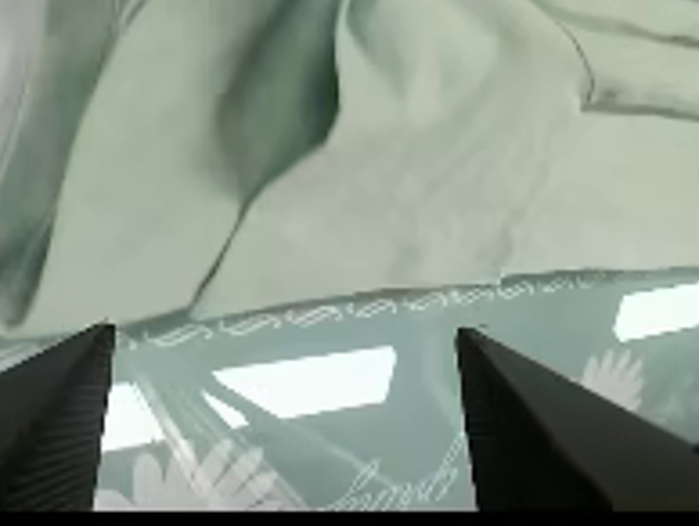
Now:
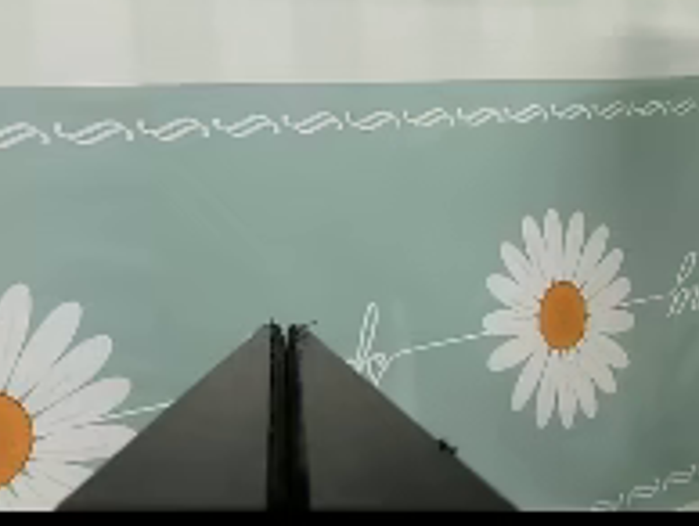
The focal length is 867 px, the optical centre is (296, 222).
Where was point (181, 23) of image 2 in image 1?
[409, 239]
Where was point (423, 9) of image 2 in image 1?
[587, 210]
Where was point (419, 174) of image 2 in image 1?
[532, 343]
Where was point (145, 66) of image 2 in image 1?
[372, 277]
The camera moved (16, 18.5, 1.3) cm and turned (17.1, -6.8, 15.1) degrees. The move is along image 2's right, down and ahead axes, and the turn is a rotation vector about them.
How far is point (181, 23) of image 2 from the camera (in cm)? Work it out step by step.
In image 1: (409, 239)
Lens distortion: small
Without the rotation = (409, 239) rotated by (-17.1, 6.8, -15.1) degrees = (560, 461)
Shift in y = 461 − 23 = 438 px
Pixels from centre = 461 − 222 = 239 px
Depth = (focal length × move down − pixels from centre × move ahead) ÷ shift = (867 × 18.5 − 239 × 1.3) ÷ 438 = (16039.5 − 310.7) ÷ 438 = 15728.8 ÷ 438 = 35.9 cm
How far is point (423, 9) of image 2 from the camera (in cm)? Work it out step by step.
In image 1: (587, 210)
Lens distortion: small
Without the rotation = (587, 210) rotated by (-17.1, 6.8, -15.1) degrees = (738, 381)
Shift in y = 381 − 9 = 372 px
Pixels from centre = 381 − 222 = 159 px
Depth = (focal length × move down − pixels from centre × move ahead) ÷ shift = (867 × 18.5 − 159 × 1.3) ÷ 372 = (16039.5 − 206.7) ÷ 372 = 15832.8 ÷ 372 = 42.6 cm
